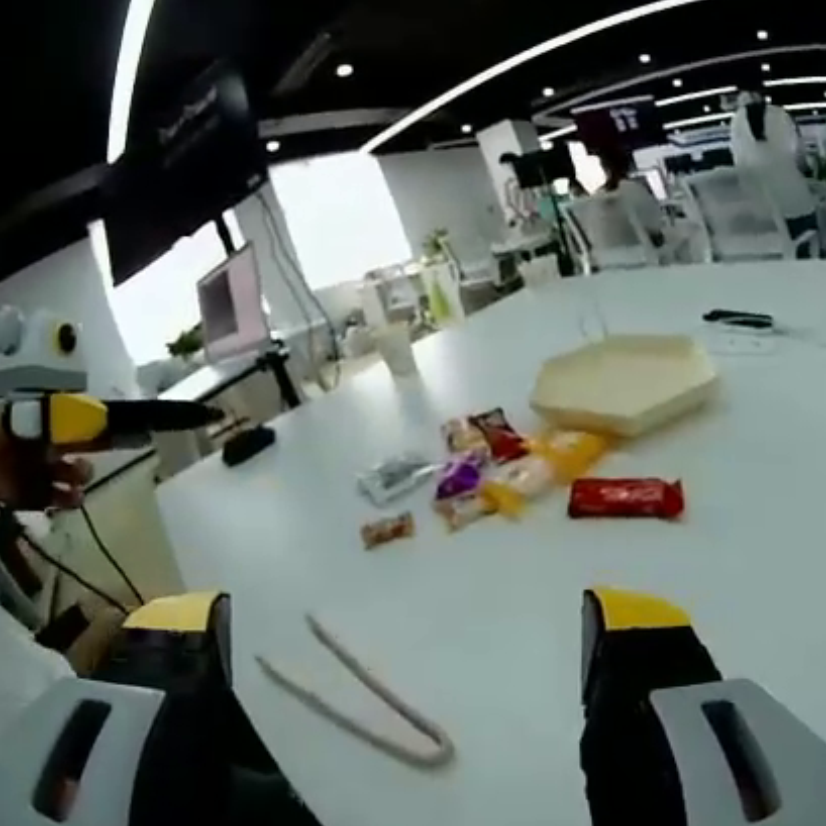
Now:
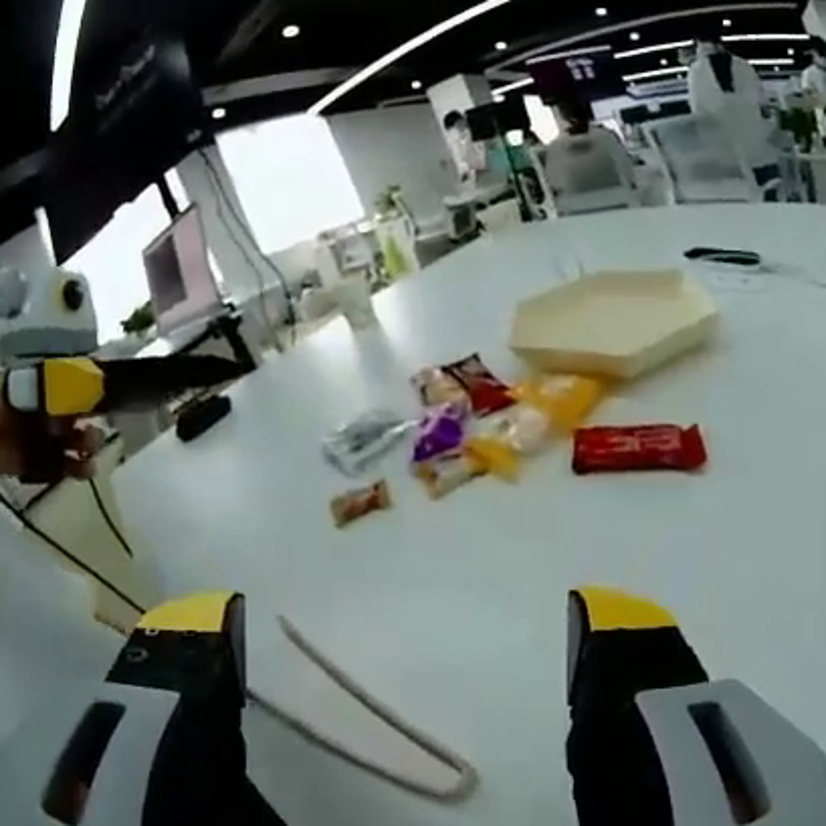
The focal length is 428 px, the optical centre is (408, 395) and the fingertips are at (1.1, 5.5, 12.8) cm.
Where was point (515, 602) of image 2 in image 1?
[516, 626]
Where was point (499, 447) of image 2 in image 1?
[508, 491]
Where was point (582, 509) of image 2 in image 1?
[573, 550]
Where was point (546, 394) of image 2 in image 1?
[555, 448]
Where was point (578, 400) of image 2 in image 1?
[581, 454]
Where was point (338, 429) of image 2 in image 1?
[373, 467]
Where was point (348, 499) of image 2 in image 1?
[377, 527]
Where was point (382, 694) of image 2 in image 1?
[386, 679]
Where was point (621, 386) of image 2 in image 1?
[622, 443]
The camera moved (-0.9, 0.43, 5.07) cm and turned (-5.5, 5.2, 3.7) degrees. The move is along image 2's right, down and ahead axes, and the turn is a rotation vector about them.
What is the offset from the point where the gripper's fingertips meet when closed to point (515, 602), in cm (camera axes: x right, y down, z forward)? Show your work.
In image 1: (516, 626)
Lens distortion: noticeable, but triangulation still works here
With the camera's turn undone = (516, 626) rotated by (5.5, -5.2, -3.7) degrees = (484, 566)
Disparity in y = 566 - 602 = -36 px
Pixels from centre = 566 - 395 = 171 px
Depth = (focal length * move down - pixels from centre * move ahead) / disparity = (428 * 0.43 - 171 * 5.07) / (-36) = (184.04 - 866.97) / (-36) = -682.93 / (-36) = 19.0 cm
Right of the camera ≈ 5.3 cm
Down from the camera ≈ 10.3 cm
Offset = (right, down, depth) - fingertips = (5.3, 10.3, 19.0) - (1.1, 5.5, 12.8) = (4.2, 4.8, 6.2) cm
Between the fingers? no
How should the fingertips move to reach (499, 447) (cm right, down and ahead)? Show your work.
In image 1: (508, 491)
Lens distortion: too large to triangulate
Estimated depth ≈ 27.8 cm
Right of the camera ≈ 6.1 cm
Down from the camera ≈ 3.4 cm
Offset = (right, down, depth) - fingertips = (6.1, 3.4, 27.8) - (1.1, 5.5, 12.8) = (5.0, -2.1, 15.0) cm
Between the fingers? no
